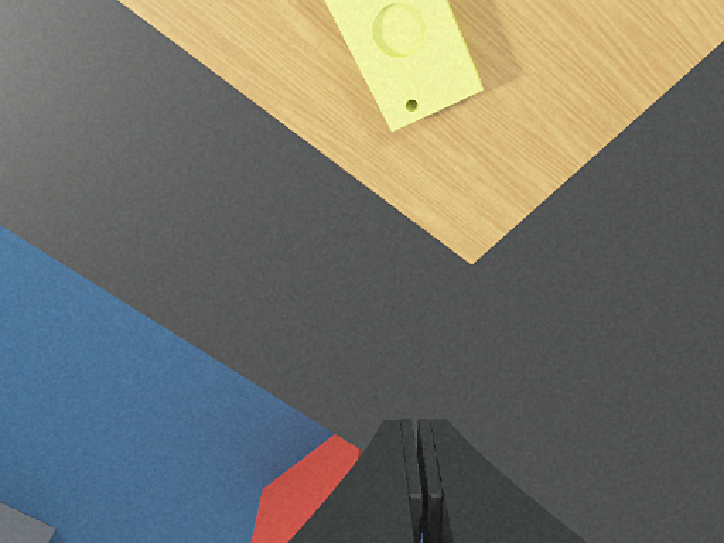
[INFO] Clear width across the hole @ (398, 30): 30 mm
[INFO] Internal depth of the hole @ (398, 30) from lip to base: 4 mm
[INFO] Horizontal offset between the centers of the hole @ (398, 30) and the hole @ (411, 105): 45 mm
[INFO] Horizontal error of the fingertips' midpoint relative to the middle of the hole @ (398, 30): 9 mm
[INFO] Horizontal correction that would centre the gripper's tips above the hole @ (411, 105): 38 mm
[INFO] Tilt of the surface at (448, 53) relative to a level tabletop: 0 degrees
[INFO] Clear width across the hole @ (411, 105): 8 mm
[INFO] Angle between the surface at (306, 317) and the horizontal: 0 degrees
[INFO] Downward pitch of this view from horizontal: 55 degrees
